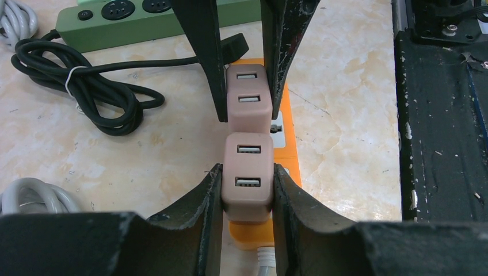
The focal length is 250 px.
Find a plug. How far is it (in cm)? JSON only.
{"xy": [248, 169], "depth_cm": 12.3}
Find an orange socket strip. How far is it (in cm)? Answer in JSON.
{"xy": [251, 236], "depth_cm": 14.4}
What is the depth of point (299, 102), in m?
0.240
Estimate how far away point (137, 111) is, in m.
0.219
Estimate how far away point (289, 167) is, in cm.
17.1
